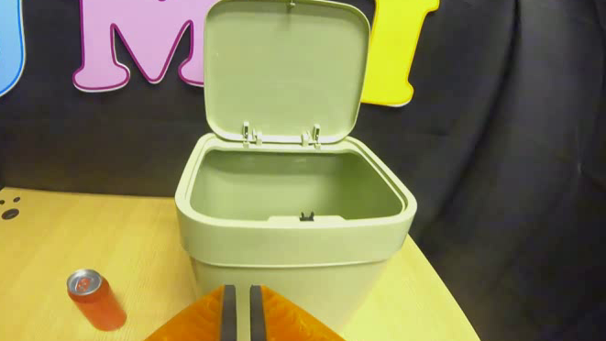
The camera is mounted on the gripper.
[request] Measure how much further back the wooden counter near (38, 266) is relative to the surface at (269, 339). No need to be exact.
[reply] about 27 centimetres
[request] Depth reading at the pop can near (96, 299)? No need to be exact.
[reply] about 27 centimetres
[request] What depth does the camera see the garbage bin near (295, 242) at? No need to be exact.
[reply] about 21 centimetres
